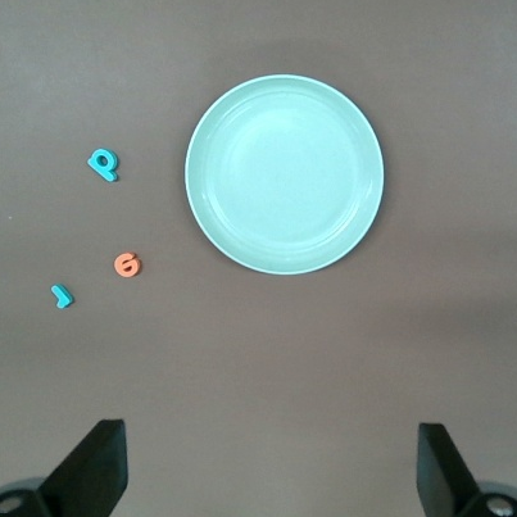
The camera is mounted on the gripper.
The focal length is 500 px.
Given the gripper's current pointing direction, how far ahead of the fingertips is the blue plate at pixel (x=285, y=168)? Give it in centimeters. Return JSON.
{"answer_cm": 36.6}

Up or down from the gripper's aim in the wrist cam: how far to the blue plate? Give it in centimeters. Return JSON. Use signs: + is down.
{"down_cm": -10.6}

